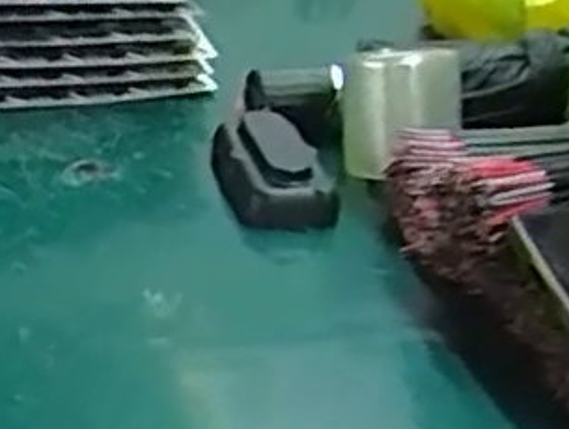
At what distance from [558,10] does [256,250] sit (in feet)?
0.81

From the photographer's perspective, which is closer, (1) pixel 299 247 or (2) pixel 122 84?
(1) pixel 299 247

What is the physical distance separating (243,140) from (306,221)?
0.07m

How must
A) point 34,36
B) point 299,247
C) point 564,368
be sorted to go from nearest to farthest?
point 564,368
point 299,247
point 34,36

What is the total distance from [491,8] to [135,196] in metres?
0.26

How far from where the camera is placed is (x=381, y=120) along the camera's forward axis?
609 mm

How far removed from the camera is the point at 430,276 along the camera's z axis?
0.54 meters

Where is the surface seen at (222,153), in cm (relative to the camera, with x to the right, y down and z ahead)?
(-3.3, -3.2, 60.5)

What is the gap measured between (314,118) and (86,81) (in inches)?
5.88

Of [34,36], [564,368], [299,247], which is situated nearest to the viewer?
[564,368]

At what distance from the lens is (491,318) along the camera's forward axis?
20.58 inches

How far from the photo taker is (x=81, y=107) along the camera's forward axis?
2.326 ft

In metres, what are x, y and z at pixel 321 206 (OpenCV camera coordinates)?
(0.019, -0.004, 0.583)

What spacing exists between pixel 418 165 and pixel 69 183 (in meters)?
0.19

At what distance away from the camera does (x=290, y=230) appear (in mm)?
584

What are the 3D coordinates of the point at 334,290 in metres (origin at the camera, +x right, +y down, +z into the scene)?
(0.025, 0.038, 0.582)

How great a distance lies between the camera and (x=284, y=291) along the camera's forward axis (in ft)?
1.95

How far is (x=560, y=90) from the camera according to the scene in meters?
0.66

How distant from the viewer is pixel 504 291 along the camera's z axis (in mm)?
509

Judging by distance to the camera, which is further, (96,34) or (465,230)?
(96,34)

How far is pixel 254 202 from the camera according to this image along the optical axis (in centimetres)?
57.4

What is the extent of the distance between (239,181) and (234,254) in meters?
0.04

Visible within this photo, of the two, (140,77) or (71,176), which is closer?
(71,176)
